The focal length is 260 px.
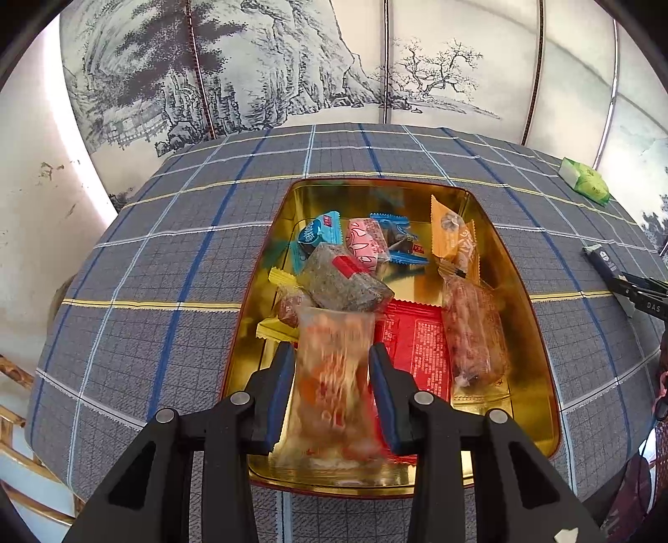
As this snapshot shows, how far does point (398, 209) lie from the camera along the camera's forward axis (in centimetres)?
24.4

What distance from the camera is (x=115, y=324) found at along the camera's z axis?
188 millimetres

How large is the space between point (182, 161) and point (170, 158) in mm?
77

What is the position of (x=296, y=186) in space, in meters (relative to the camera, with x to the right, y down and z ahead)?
(-0.033, -0.090, 0.223)

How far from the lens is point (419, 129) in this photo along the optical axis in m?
0.50

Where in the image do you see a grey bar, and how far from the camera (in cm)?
(342, 280), 16.3 cm

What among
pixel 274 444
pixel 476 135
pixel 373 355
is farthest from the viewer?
pixel 476 135

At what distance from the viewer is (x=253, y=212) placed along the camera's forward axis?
0.933 ft

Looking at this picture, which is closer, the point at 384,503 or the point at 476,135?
the point at 384,503

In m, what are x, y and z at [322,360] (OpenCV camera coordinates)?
(-0.005, 0.041, 0.133)

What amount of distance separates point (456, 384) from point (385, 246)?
11.3 centimetres

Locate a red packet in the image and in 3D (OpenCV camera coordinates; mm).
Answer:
[418, 343], at (56, 38, 158)

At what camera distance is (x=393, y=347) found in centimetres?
15.6

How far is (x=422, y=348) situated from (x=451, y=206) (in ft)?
0.50

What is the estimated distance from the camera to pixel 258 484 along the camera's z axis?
8.1 cm

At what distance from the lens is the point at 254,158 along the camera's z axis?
0.40 meters

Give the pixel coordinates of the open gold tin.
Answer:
[246,368]

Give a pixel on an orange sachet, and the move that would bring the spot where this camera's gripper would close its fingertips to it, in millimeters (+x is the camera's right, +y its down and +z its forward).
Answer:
[453, 238], offset (97, -71, 57)

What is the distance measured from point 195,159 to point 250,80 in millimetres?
285

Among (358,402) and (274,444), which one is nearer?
(274,444)

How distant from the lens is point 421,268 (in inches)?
8.59
